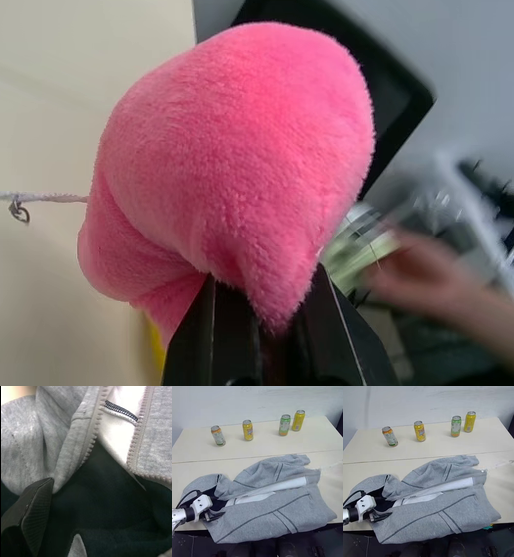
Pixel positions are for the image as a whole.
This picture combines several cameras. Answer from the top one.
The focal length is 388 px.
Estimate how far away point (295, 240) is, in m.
0.062
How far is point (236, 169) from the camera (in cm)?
6.4
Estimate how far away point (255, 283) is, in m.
0.062
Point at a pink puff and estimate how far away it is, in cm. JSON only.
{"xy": [231, 163], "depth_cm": 6.4}
